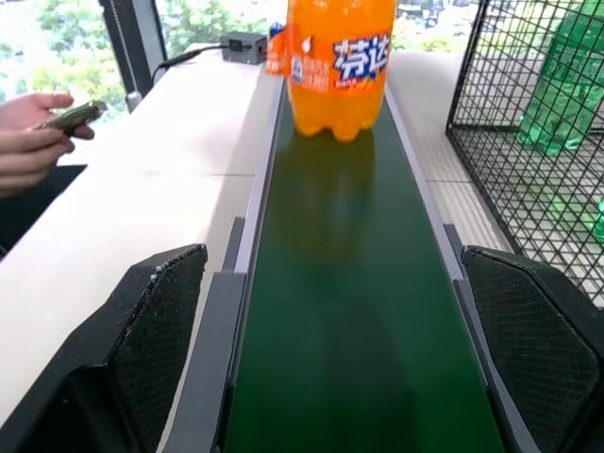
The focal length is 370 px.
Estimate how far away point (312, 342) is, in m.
0.135
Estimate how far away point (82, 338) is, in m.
0.060
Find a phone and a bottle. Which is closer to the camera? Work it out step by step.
Phone: at (76, 117), depth ≈ 37.6 cm
Bottle: at (338, 40), depth ≈ 20.9 cm
Depths: 20.9 < 37.6
Closer to the camera: bottle
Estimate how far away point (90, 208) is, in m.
0.314
